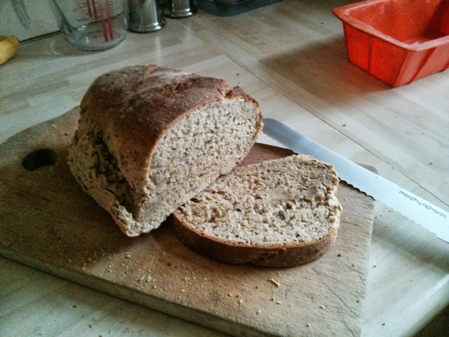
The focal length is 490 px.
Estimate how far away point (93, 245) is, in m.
0.354
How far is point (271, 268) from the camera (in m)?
0.350
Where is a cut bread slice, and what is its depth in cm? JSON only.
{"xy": [264, 214], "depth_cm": 37.0}
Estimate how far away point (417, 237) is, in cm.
39.0
